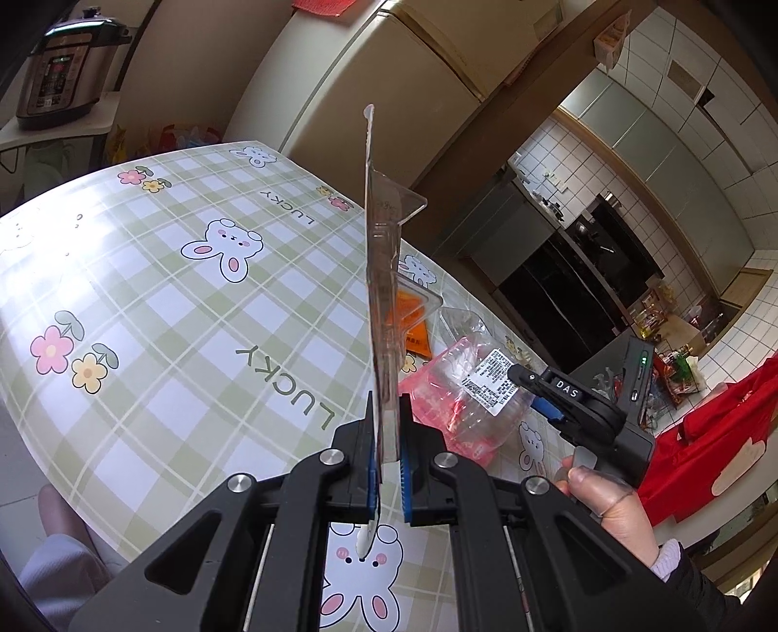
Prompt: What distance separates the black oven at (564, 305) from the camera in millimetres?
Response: 1963 millimeters

